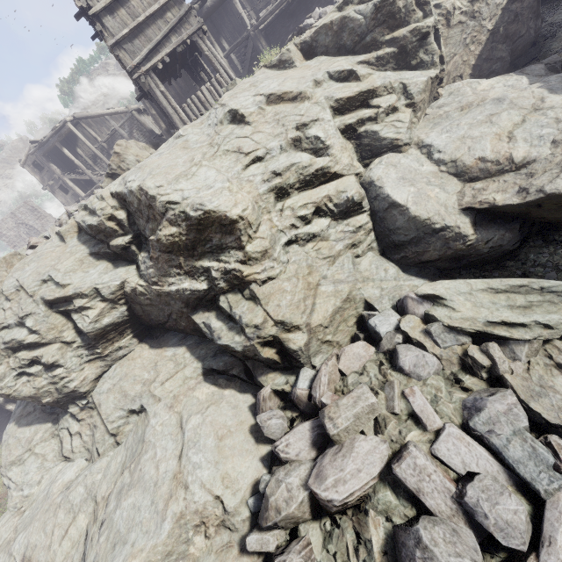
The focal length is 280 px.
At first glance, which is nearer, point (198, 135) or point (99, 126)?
point (198, 135)

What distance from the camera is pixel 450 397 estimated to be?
4652mm

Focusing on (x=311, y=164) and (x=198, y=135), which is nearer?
(x=311, y=164)

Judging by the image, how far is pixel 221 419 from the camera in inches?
265

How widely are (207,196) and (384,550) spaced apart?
6.55 m

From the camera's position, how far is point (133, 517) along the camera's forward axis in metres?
5.56

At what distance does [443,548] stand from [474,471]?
3.53ft

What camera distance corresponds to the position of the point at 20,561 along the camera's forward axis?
283 inches

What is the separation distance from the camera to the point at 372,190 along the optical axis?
23.5ft

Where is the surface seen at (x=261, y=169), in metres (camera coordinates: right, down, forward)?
(-0.48, -2.70, 6.77)

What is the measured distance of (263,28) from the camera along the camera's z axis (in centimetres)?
1783

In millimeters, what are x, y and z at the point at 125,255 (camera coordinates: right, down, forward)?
(-4271, -686, 7699)

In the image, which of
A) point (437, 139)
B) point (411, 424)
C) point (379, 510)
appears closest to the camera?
point (379, 510)

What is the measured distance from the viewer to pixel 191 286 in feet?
22.5

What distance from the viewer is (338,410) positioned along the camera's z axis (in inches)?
192

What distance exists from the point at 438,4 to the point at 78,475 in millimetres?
18788

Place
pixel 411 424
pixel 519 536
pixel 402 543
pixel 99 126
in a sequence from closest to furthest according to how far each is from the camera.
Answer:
pixel 519 536
pixel 402 543
pixel 411 424
pixel 99 126

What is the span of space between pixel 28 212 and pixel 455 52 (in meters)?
48.1

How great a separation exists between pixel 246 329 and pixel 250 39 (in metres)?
18.8

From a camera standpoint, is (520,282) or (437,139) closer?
(520,282)

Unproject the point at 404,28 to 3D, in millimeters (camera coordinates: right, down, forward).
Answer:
(3711, -7595, 8453)

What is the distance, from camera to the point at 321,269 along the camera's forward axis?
6.73 m

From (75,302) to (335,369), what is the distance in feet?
23.2
